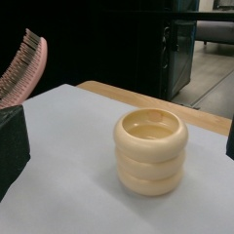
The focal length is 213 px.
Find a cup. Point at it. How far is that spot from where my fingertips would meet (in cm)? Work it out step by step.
Where the fingertips would meet: pixel (129, 129), depth ≈ 11.2 cm
Cup: pixel (150, 150), depth ≈ 26.1 cm
Forward = object depth - fingertip depth = 26.1 - 11.2 = 14.9 cm
Right of the fingertips ≈ 3.8 cm
Down from the fingertips ≈ 3.5 cm
Straight-line distance = sqrt(forward^2 + right^2 + down^2) = sqrt(14.9^2 + 3.8^2 + 3.5^2) = 15.8 cm
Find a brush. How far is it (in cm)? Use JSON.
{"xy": [16, 71], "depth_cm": 26.6}
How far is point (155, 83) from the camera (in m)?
1.649
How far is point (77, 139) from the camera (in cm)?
43.3
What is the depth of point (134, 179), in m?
0.300
